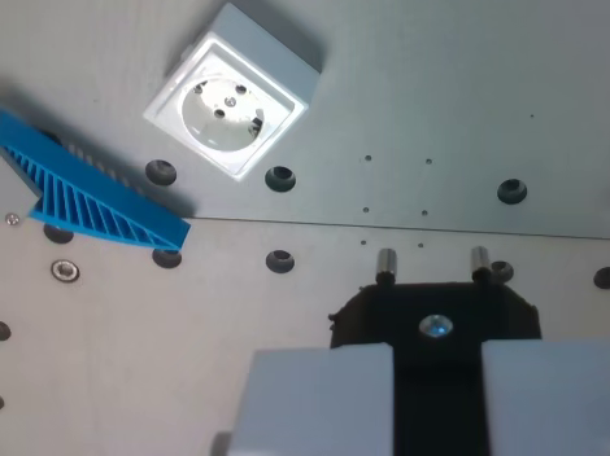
Across, is the white socket bigger than 20 millimeters? Answer in JSON.
Answer: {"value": true}
